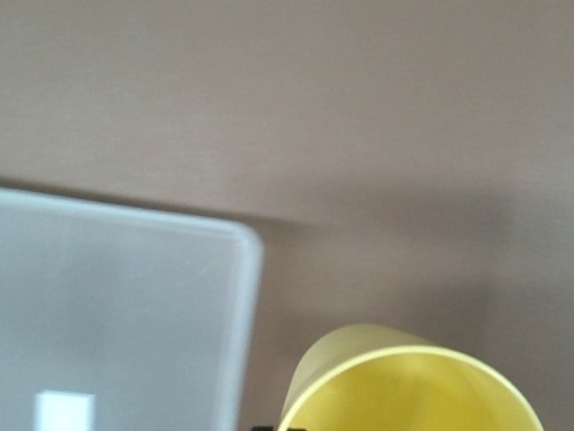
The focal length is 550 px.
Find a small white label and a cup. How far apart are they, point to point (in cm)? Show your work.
Small white label: at (62, 414), depth ≈ 37.1 cm
Cup: at (412, 423), depth ≈ 22.8 cm
Offset across the image ≈ 21.4 cm
Depth offset = 37.1 − 22.8 = 14.3 cm
Total distance = √(offset across the image² + depth offset²) = √(21.4² + 14.3²) = 25.7 cm
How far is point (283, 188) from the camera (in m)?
0.353
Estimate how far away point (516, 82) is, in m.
0.347
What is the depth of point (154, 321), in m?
0.363
